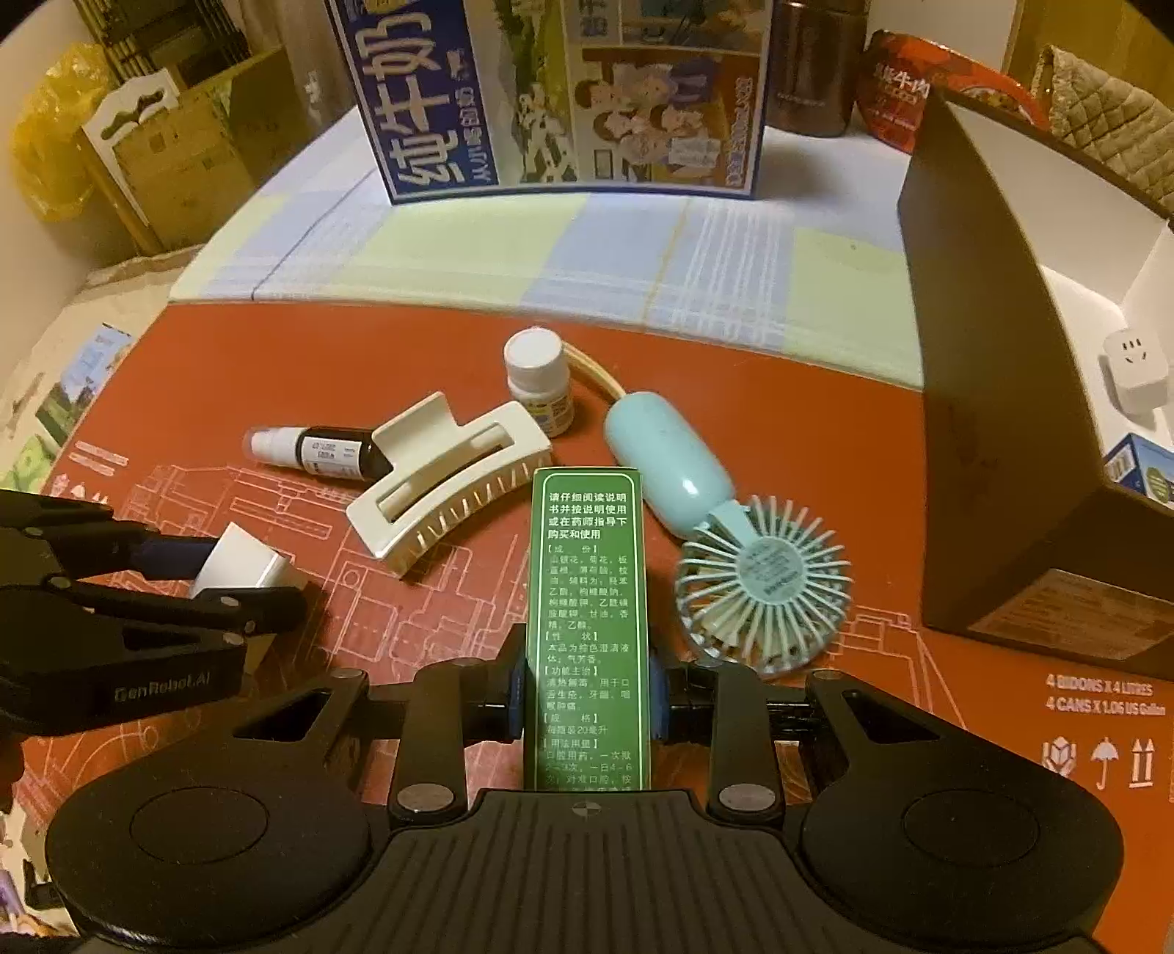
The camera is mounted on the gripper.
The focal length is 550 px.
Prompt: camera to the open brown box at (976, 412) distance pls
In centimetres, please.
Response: 17.9 centimetres

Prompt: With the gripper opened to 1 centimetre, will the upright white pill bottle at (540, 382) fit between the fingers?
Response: No

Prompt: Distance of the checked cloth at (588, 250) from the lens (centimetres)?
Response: 31.6 centimetres

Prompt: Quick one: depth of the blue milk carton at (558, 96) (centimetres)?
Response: 28.0 centimetres

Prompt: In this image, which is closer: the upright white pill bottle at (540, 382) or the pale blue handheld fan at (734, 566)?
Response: The pale blue handheld fan

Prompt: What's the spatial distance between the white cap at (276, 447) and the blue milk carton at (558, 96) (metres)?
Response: 0.273 metres

